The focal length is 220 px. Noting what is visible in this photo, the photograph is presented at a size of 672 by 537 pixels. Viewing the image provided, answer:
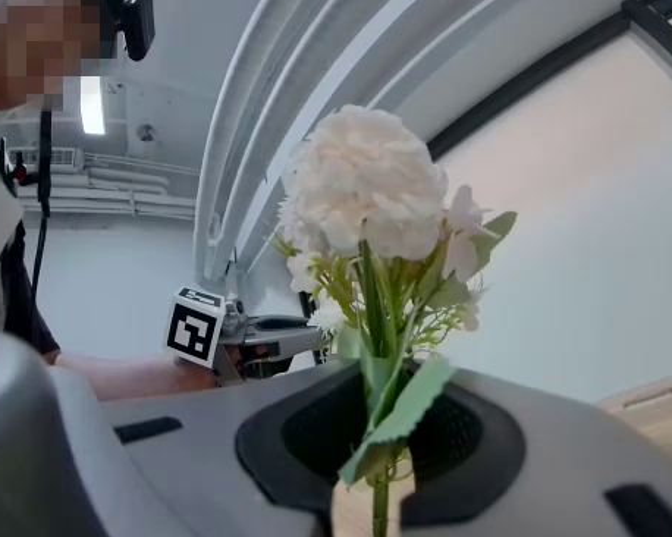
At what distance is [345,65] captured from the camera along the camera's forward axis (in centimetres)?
69.1

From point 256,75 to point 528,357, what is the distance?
1481 mm

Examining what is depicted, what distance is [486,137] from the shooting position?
2.261 feet

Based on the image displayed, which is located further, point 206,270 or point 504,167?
point 206,270

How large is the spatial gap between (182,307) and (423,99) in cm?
89.1

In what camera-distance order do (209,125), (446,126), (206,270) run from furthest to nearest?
1. (206,270)
2. (209,125)
3. (446,126)

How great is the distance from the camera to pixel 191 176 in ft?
7.825

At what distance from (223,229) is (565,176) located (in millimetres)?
2008

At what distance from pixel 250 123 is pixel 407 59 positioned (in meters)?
1.708

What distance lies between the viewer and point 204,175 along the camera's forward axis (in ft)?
3.557

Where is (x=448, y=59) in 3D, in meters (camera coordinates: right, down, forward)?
(0.320, -0.663, 0.467)

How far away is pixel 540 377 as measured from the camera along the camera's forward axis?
0.575 metres

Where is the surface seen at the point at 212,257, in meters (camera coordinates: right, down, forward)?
(-1.283, -0.100, 2.225)

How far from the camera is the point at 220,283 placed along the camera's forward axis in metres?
2.653

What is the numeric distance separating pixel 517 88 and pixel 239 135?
89.37 inches

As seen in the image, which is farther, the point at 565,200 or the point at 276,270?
the point at 276,270

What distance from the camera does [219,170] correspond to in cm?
107.6

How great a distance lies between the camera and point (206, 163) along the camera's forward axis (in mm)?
1016

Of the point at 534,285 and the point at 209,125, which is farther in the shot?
the point at 209,125

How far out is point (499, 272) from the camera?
0.711m

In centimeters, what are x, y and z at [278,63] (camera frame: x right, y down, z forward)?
(-51.6, -151.7, 131.3)

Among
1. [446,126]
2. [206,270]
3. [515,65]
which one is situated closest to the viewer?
[515,65]

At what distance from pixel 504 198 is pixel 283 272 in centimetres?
171.9
